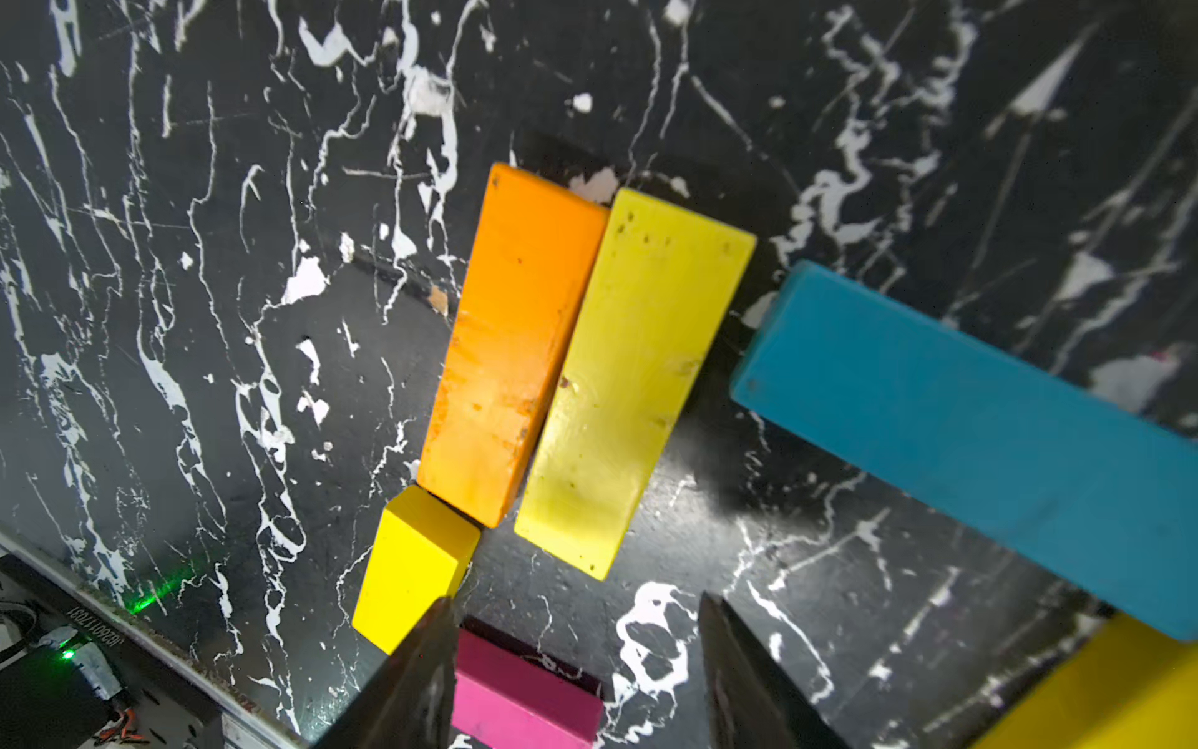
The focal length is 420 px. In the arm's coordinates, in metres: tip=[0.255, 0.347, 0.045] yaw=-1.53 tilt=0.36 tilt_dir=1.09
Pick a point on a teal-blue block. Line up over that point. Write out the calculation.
Teal-blue block: pixel (1075, 482)
Going straight down, the gripper lands at: (607, 558)
Offset right in the image ~ 0.087 m
Offset up in the image ~ 0.038 m
Image right, in the arm's axes = (cos(yaw), sin(yaw)) = (cos(-1.53), sin(-1.53)) = (0.041, -0.999)
Image up, in the arm's axes = (-sin(yaw), cos(yaw)) = (0.999, 0.041)
Move = offset right * image right + offset up * image up = 0.087 * (0.041, -0.999) + 0.038 * (0.999, 0.041) = (0.042, -0.085) m
Target = tip + move = (0.255, 0.347) + (0.042, -0.085) = (0.297, 0.262) m
Length of the move = sqrt(0.042**2 + (-0.085)**2) = 0.095 m
Lined up before the move (within 0.02 m)? 0.095 >= 0.02, so no
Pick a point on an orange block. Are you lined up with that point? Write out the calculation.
Orange block: pixel (538, 235)
Going straight down, the gripper lands at: (607, 558)
Offset right in the image ~ -0.017 m
Offset up in the image ~ 0.078 m
Image right, in the arm's axes = (cos(yaw), sin(yaw)) = (cos(-1.53), sin(-1.53)) = (0.041, -0.999)
Image up, in the arm's axes = (-sin(yaw), cos(yaw)) = (0.999, 0.041)
Move = offset right * image right + offset up * image up = -0.017 * (0.041, -0.999) + 0.078 * (0.999, 0.041) = (0.077, 0.020) m
Target = tip + move = (0.255, 0.347) + (0.077, 0.020) = (0.332, 0.367) m
Length of the move = sqrt(0.077**2 + 0.020**2) = 0.080 m
Lined up (within 0.02 m)? 0.080 >= 0.02, so no
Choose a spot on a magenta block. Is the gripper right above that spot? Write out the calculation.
Magenta block: pixel (518, 708)
Going straight down, the gripper lands at: (607, 558)
Offset right in the image ~ -0.030 m
Offset up in the image ~ -0.064 m
Image right, in the arm's axes = (cos(yaw), sin(yaw)) = (cos(-1.53), sin(-1.53)) = (0.041, -0.999)
Image up, in the arm's axes = (-sin(yaw), cos(yaw)) = (0.999, 0.041)
Move = offset right * image right + offset up * image up = -0.030 * (0.041, -0.999) + (-0.064) * (0.999, 0.041) = (-0.065, 0.027) m
Target = tip + move = (0.255, 0.347) + (-0.065, 0.027) = (0.190, 0.374) m
Length of the move = sqrt((-0.065)**2 + 0.027**2) = 0.070 m
Lined up (within 0.02 m)? 0.070 >= 0.02, so no
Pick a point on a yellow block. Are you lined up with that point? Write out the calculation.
Yellow block: pixel (671, 261)
Going straight down, the gripper lands at: (607, 558)
Offset right in the image ~ 0.013 m
Offset up in the image ~ 0.073 m
Image right, in the arm's axes = (cos(yaw), sin(yaw)) = (cos(-1.53), sin(-1.53)) = (0.041, -0.999)
Image up, in the arm's axes = (-sin(yaw), cos(yaw)) = (0.999, 0.041)
Move = offset right * image right + offset up * image up = 0.013 * (0.041, -0.999) + 0.073 * (0.999, 0.041) = (0.073, -0.010) m
Target = tip + move = (0.255, 0.347) + (0.073, -0.010) = (0.328, 0.337) m
Length of the move = sqrt(0.073**2 + (-0.010)**2) = 0.074 m
Lined up (within 0.02 m)? 0.074 >= 0.02, so no
